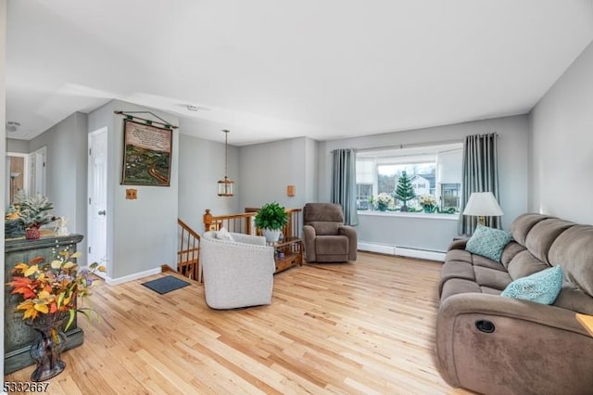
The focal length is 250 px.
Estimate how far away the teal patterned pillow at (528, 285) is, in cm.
153.6
